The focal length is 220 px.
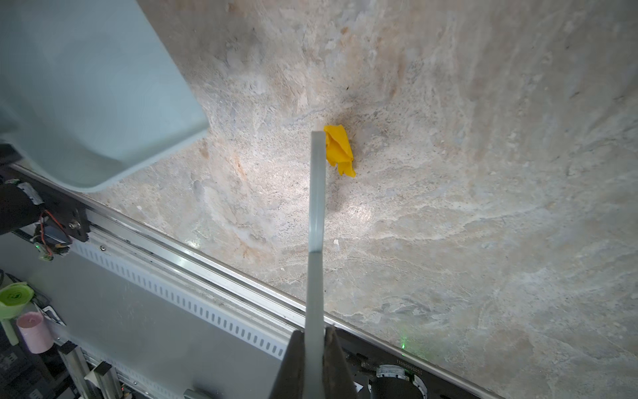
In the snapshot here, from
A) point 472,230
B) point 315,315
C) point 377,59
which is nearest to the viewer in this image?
point 315,315

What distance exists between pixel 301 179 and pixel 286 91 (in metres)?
0.075

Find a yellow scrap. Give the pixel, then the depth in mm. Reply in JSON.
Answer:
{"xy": [340, 150], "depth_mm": 182}

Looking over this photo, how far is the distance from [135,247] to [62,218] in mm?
126

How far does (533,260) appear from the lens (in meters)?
0.193

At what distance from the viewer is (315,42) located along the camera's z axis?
17.4 cm

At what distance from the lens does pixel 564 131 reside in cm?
15.4

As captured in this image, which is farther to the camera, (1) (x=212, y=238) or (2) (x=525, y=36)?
(1) (x=212, y=238)

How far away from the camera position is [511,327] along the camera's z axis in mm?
225

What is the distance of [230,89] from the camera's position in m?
0.208

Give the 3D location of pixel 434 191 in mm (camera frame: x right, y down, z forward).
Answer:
(110, -19, 194)

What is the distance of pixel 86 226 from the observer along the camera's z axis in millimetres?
357

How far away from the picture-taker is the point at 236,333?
35.9 cm

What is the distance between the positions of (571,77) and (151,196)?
0.407 meters

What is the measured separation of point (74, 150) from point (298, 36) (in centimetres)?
19.6

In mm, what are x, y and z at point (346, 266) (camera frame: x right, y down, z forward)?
(44, 54, 253)

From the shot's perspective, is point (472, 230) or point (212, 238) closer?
point (472, 230)

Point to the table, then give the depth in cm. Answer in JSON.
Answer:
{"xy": [483, 207], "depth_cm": 18.7}

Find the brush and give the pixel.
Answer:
(316,207)

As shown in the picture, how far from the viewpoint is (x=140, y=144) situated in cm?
16.0
